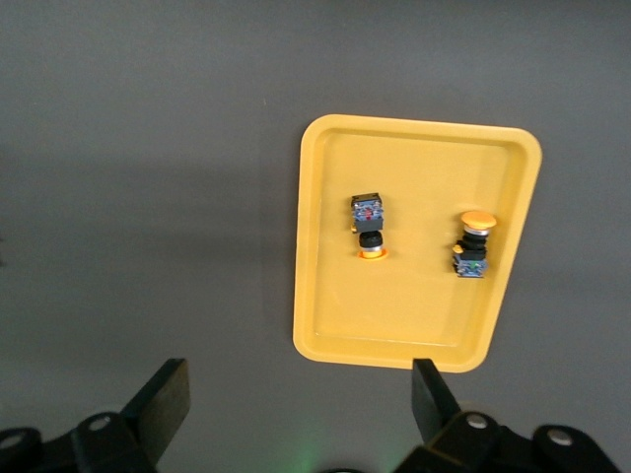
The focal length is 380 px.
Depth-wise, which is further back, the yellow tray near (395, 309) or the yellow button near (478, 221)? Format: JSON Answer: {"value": "yellow tray"}
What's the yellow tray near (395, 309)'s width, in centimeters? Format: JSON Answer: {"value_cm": 26.4}
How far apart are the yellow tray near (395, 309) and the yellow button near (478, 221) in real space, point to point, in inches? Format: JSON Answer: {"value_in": 6.6}
